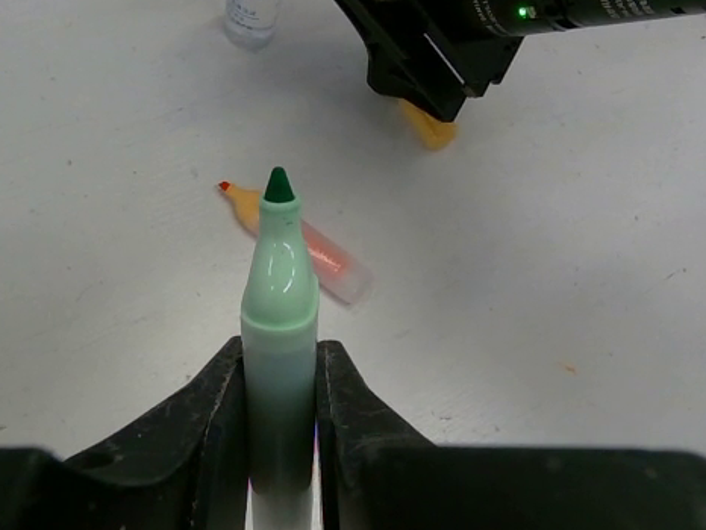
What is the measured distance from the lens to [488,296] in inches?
14.83

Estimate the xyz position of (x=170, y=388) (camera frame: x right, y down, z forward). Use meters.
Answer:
(-0.097, 0.066, 0.307)

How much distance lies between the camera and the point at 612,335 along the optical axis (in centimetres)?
39.5

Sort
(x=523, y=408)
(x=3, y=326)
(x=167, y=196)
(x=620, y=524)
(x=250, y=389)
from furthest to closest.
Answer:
1. (x=523, y=408)
2. (x=167, y=196)
3. (x=3, y=326)
4. (x=250, y=389)
5. (x=620, y=524)

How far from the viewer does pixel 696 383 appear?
403 millimetres

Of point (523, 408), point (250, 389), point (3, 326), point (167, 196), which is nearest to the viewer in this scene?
point (250, 389)

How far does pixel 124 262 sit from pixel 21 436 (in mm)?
103

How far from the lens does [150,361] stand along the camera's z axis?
1.011 feet

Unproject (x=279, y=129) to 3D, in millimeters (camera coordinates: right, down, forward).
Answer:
(-46, -83, 367)

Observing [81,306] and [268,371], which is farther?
[81,306]

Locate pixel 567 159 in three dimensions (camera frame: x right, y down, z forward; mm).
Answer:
(147, -72, 423)

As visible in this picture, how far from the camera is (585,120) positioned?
1.436 feet

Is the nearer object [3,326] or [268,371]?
[268,371]

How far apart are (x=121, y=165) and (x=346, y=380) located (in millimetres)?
268

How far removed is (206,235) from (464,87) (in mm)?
161

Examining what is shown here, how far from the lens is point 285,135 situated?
0.367 m

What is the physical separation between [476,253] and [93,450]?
1.076 ft

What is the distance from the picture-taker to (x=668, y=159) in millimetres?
450

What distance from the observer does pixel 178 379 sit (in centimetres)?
31.0

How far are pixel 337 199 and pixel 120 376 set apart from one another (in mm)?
162

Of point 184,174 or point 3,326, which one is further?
point 184,174

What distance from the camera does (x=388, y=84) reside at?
0.366 m

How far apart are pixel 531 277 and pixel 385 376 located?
119 millimetres
